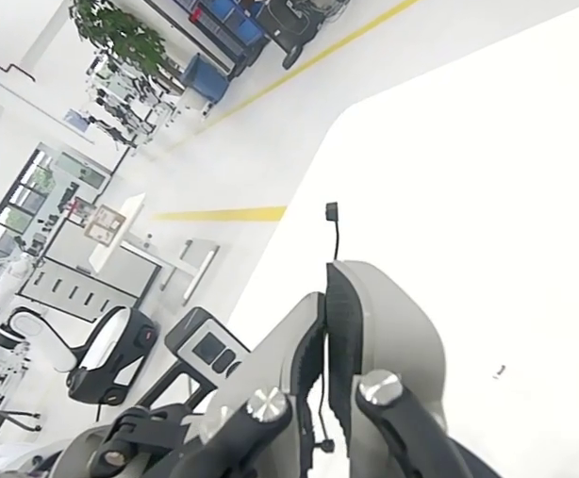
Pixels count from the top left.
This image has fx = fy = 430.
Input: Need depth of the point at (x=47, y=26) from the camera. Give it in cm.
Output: about 641.7 centimetres
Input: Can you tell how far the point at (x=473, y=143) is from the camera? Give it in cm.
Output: about 44.6 centimetres
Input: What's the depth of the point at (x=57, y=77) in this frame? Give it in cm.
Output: about 652.6 centimetres
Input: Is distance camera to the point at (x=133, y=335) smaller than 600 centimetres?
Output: yes
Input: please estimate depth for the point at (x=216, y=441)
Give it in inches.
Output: about 3.1 inches
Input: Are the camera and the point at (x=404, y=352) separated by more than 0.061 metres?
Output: yes
